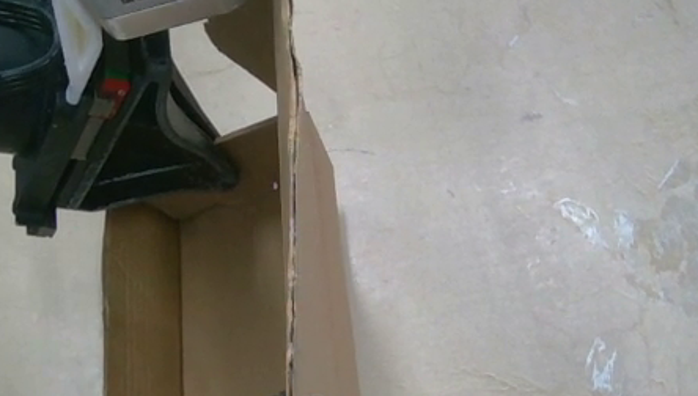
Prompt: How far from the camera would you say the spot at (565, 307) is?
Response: 12.8 inches

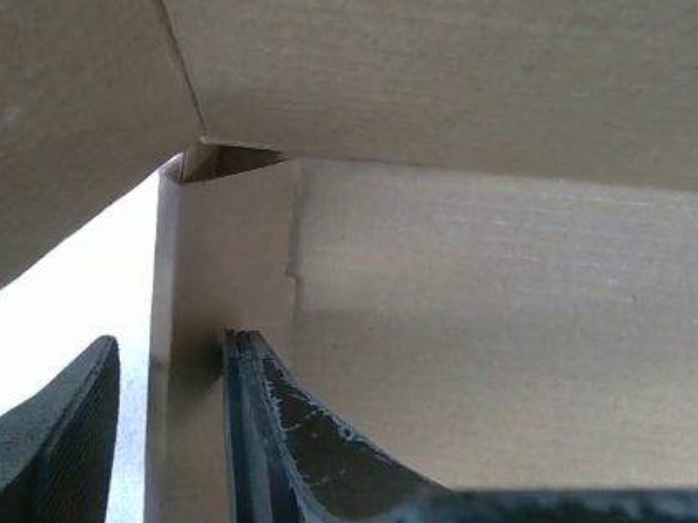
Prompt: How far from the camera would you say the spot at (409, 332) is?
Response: 7.4 inches

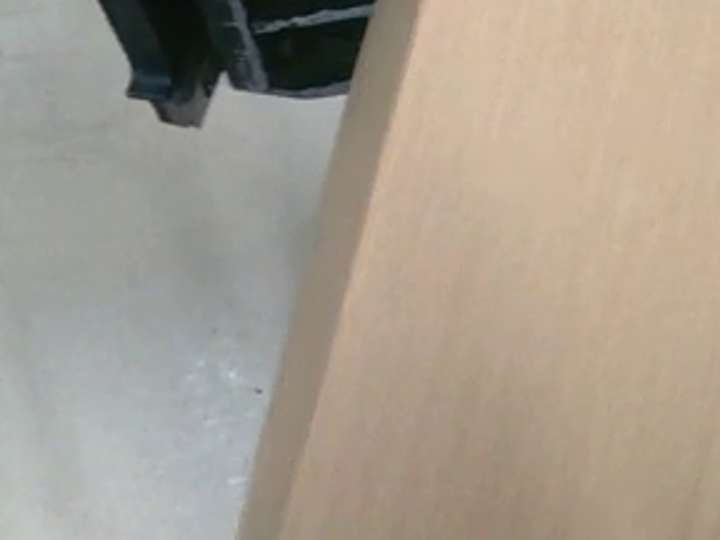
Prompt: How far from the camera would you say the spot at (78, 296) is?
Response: 16.1 inches

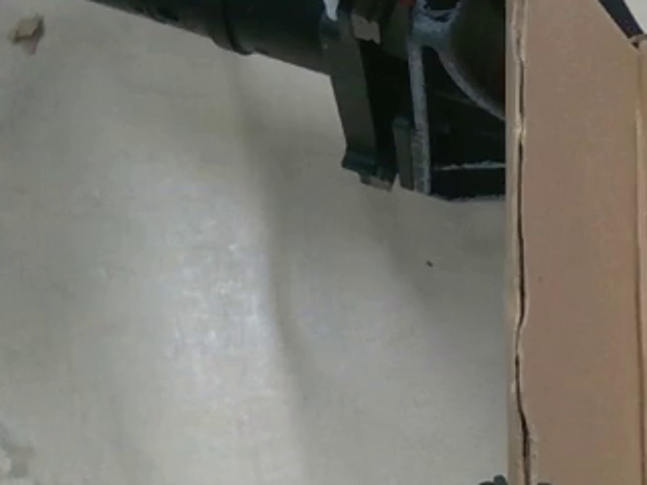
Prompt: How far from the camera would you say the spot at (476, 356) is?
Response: 12.1 inches

